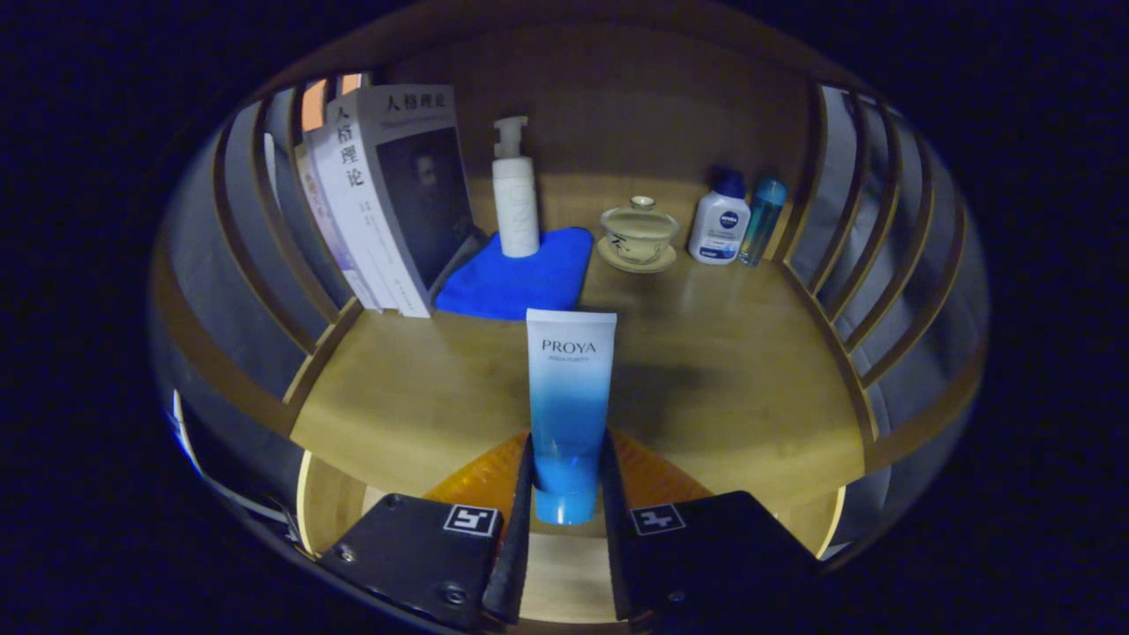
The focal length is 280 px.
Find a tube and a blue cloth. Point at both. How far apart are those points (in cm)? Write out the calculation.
Tube: at (570, 333), depth ≈ 11.4 cm
Blue cloth: at (499, 285), depth ≈ 25.7 cm
Gap across the image ≈ 8.1 cm
Depth gap = 25.7 − 11.4 = 14.3 cm
Straight-line distance = √(gap across the image² + depth gap²) = √(8.1² + 14.3²) = 16.4 cm
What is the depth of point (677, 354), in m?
0.219
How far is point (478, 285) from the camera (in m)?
0.257
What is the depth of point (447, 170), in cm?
24.1
